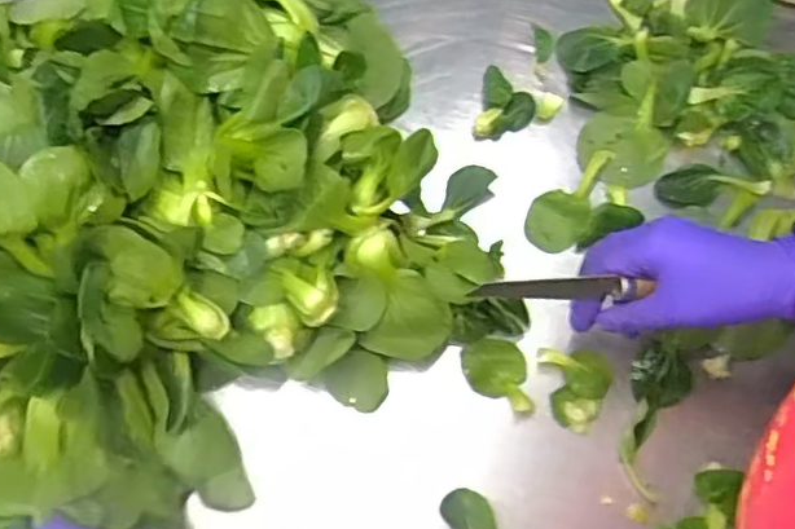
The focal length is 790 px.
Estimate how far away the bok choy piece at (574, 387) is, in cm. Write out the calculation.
Edges: (576, 350), (576, 432)
Physical size ~ 6.4 cm
Size in the image = 432 - 350 = 82 px
Distance from the camera = focal length * physical size / size in the image = 790 * 6.4 / 82 = 61.7 cm
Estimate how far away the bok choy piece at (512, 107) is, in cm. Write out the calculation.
Edges: (481, 101), (564, 101)
Physical size ~ 7.4 cm
Size in the image = 564 - 481 = 83 px
Distance from the camera = focal length * physical size / size in the image = 790 * 7.4 / 83 = 70.4 cm
